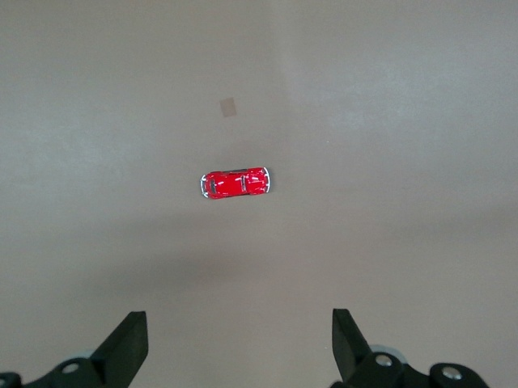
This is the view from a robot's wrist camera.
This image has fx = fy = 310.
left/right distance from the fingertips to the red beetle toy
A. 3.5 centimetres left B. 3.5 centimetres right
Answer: A
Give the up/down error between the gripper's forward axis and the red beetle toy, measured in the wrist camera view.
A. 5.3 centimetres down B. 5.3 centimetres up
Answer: B
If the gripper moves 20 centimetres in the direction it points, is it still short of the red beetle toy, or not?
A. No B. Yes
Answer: B
